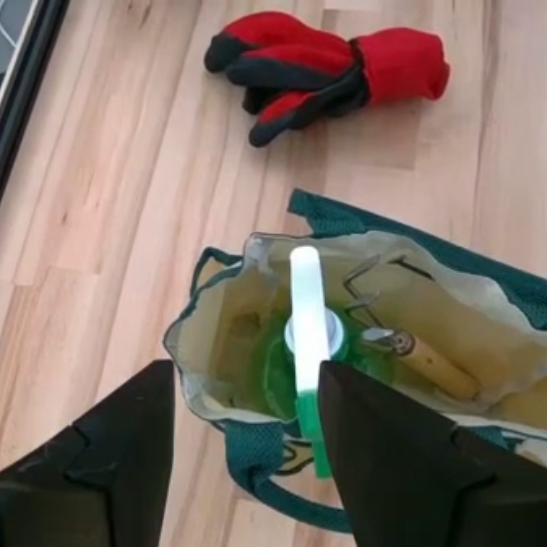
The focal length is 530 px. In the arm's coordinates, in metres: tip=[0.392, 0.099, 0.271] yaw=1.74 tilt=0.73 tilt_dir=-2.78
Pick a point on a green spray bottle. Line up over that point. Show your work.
Green spray bottle: pixel (305, 331)
Going straight down, the gripper lands at: (276, 444)
Error right in the image ≈ 0.015 m
Error up in the image ≈ 0.039 m
Image right, in the arm's axes = (cos(yaw), sin(yaw)) = (cos(1.74), sin(1.74)) = (-0.168, 0.986)
Image up, in the arm's axes = (-sin(yaw), cos(yaw)) = (-0.986, -0.168)
Move = error right × image right + error up × image up = 0.015 × (-0.168, 0.986) + 0.039 × (-0.986, -0.168) = (-0.041, 0.008) m
New position = tip + move = (0.392, 0.099) + (-0.041, 0.008) = (0.351, 0.107) m
Length of the move = √((-0.041)² + 0.008²) = 0.042 m
Lined up to begin with (within 0.02 m)? 0.042 ≥ 0.02, so no
